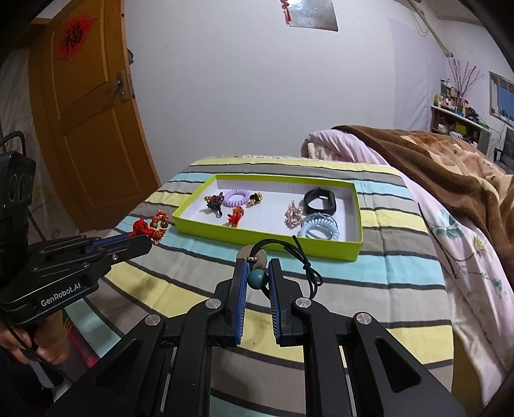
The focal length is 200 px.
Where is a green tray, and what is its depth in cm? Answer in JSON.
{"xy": [199, 226], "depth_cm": 28.2}
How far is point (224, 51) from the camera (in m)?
0.938
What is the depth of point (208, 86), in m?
1.075
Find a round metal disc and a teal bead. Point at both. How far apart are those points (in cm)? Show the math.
Round metal disc: at (260, 255), depth ≈ 13.3 cm
Teal bead: at (257, 279), depth ≈ 11.2 cm
Offset in the image plane ≈ 1.1 cm
Depth offset = 13.3 - 11.2 = 2.1 cm
Total distance = √(offset in the image plane² + depth offset²) = √(1.1² + 2.1²) = 2.4 cm
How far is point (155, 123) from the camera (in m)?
1.164
